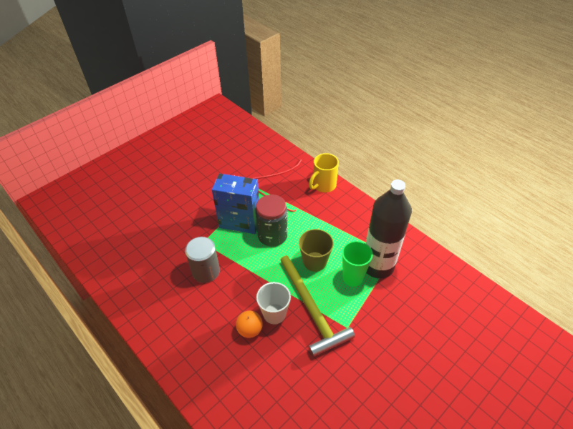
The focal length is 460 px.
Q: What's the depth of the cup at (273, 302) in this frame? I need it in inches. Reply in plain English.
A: The depth is 45.4 inches.
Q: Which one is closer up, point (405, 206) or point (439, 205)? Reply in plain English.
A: point (405, 206)
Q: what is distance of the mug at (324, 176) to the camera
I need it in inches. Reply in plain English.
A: Estimated at 53.4 inches.
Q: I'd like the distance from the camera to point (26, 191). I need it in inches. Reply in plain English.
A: I'd say 55.5 inches.
